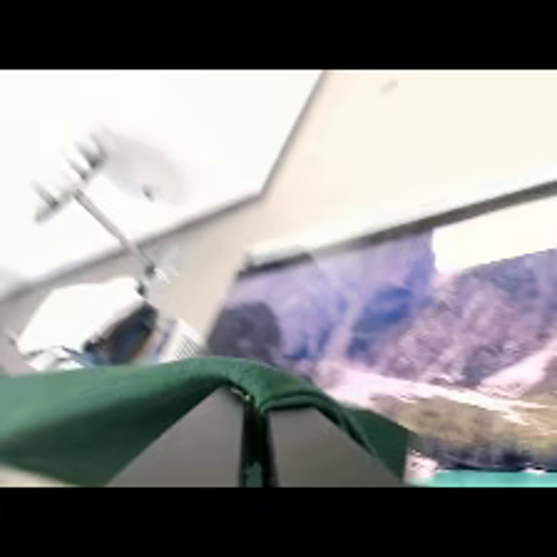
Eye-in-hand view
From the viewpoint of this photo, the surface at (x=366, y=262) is 48.7 inches away.
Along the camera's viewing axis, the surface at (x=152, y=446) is 4.5 inches out.
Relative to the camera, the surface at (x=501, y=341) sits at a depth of 34.1 inches.
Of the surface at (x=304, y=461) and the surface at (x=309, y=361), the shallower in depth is the surface at (x=304, y=461).
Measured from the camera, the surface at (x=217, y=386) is 6.4 inches away.
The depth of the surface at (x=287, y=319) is 50.3 inches.
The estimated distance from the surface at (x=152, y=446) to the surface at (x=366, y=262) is 45.9 inches.
